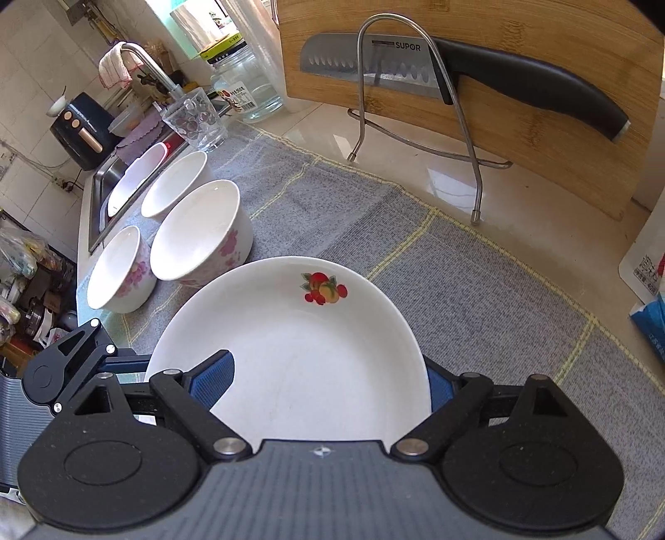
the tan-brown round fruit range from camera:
not in the image
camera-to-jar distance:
399 mm
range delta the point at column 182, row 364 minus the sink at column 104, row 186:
-663 mm
